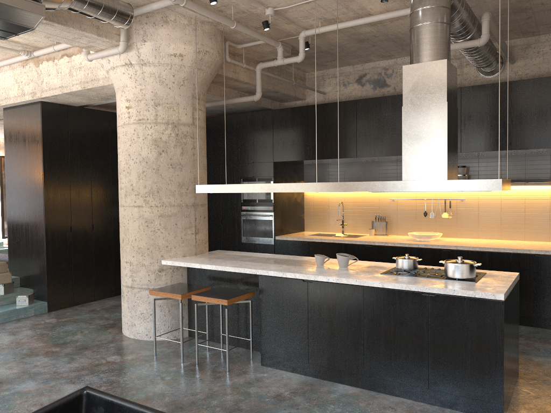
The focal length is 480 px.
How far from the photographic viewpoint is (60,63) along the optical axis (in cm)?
623

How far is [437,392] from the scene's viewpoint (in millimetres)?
3775

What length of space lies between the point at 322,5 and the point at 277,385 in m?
4.05

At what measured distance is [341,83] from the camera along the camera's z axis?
8.17 meters

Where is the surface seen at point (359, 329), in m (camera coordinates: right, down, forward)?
(0.72, 1.06, 4.10)

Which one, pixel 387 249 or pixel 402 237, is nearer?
pixel 387 249

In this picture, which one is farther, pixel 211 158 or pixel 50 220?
pixel 211 158

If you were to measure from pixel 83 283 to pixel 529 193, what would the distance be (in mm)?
6690

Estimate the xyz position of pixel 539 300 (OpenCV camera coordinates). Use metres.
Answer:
(3.20, 1.14, 5.78)

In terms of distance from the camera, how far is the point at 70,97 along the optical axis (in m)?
6.49

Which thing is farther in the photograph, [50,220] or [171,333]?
[50,220]

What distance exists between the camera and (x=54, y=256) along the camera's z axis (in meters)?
6.92

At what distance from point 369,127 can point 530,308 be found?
315 centimetres

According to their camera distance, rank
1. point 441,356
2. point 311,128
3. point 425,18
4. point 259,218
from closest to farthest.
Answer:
point 441,356, point 425,18, point 311,128, point 259,218

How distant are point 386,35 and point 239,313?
4.18 metres

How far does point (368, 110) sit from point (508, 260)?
8.99 feet

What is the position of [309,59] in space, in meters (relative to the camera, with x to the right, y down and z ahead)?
(0.55, -2.35, 7.63)

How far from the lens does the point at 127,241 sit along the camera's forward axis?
5.60 m

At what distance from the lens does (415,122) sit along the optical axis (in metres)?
4.06

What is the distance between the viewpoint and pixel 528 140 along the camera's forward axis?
5781mm

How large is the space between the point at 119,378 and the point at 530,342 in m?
4.35

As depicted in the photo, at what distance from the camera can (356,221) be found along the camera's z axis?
8.11 metres

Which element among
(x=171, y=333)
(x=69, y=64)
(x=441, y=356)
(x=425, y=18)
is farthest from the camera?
(x=69, y=64)
